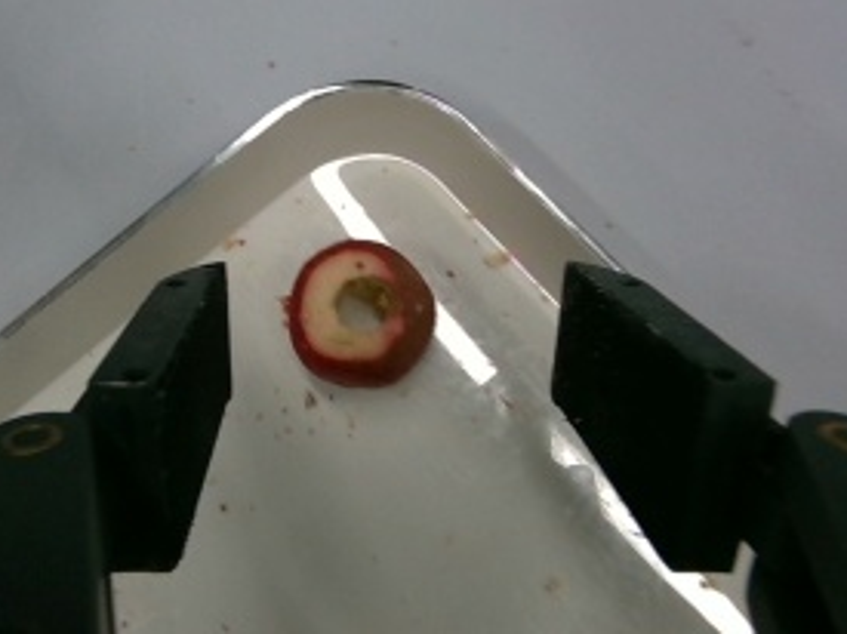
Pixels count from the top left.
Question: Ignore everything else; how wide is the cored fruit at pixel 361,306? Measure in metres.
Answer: Around 0.027 m across.

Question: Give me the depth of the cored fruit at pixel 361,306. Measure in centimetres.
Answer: It's about 12.6 cm away.

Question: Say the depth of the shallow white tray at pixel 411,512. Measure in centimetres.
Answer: Roughly 13.2 cm.

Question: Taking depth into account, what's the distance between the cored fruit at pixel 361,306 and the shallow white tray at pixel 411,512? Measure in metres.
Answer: approx 0.043 m

